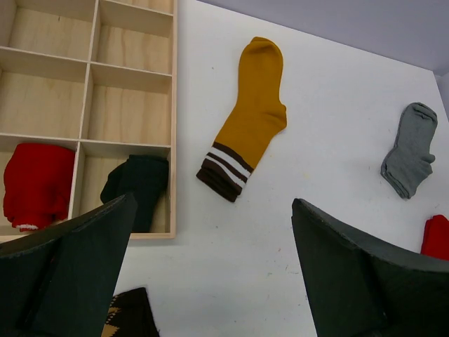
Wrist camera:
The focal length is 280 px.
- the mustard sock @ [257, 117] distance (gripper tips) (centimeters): 33.4
